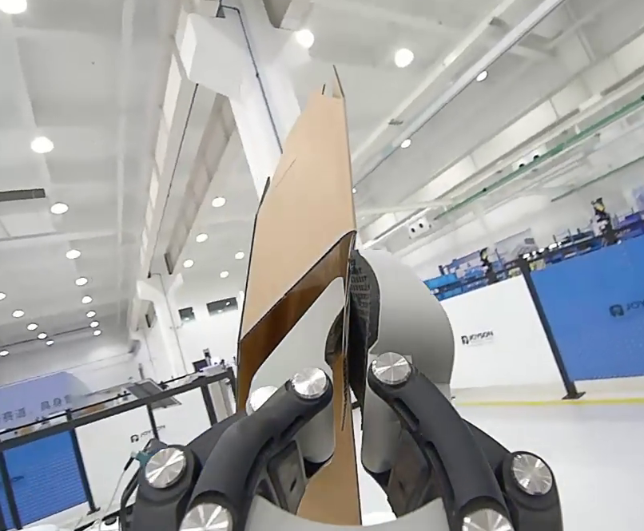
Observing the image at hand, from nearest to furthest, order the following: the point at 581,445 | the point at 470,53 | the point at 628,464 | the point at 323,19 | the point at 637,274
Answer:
the point at 628,464 < the point at 581,445 < the point at 637,274 < the point at 323,19 < the point at 470,53

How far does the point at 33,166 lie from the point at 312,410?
16.572 ft

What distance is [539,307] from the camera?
10.056ft

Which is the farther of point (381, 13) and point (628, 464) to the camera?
point (381, 13)

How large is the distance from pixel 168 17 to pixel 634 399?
4.53 meters

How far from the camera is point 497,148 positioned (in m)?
5.37

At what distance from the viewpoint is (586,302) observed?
272.5 cm

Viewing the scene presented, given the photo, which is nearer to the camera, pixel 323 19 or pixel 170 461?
pixel 170 461

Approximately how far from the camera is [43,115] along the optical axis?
3614 millimetres

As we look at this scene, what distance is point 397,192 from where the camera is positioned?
594.2cm

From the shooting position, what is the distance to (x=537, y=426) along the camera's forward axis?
2.58 metres

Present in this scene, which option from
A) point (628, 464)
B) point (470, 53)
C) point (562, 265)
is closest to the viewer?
point (628, 464)

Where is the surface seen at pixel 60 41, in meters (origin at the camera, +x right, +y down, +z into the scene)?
(-2.030, -1.726, 3.066)

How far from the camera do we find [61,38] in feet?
9.96

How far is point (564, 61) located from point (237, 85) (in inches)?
161.37

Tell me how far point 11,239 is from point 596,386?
635.4 centimetres

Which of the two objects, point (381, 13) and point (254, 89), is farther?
point (381, 13)

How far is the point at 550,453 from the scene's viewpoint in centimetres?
214.3

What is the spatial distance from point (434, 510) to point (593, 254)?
3233 millimetres

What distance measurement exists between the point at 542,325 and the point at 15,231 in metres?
5.86

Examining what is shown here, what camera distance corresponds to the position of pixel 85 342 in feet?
21.67

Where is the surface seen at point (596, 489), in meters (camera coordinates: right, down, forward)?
(1.314, 1.094, 1.652)

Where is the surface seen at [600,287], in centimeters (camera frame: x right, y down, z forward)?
(205.4, 16.8, 260.1)
